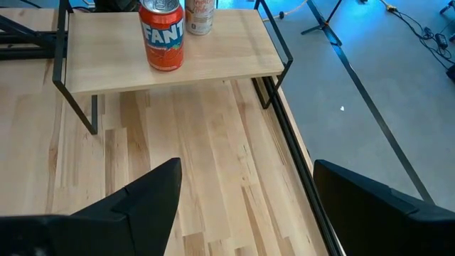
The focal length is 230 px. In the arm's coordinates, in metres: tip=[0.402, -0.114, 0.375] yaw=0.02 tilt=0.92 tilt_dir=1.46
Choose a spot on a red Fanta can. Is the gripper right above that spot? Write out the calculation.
Red Fanta can: pixel (160, 11)
Going straight down, the gripper lands at: (204, 242)
Offset right in the picture ~ -0.096 m
Offset up in the picture ~ 0.266 m
Picture right, in the arm's axes = (cos(yaw), sin(yaw)) = (cos(0.02), sin(0.02)) = (1.000, 0.020)
Picture up, in the arm's axes = (-sin(yaw), cos(yaw)) = (-0.020, 1.000)
Move = offset right * picture right + offset up * picture up = -0.096 * (1.000, 0.020) + 0.266 * (-0.020, 1.000) = (-0.101, 0.264) m
Goal = tip + move = (0.402, -0.114) + (-0.101, 0.264) = (0.301, 0.150) m
Length of the move = sqrt((-0.101)**2 + 0.264**2) = 0.283 m
Lined up (within 0.02 m)? 0.283 >= 0.02, so no
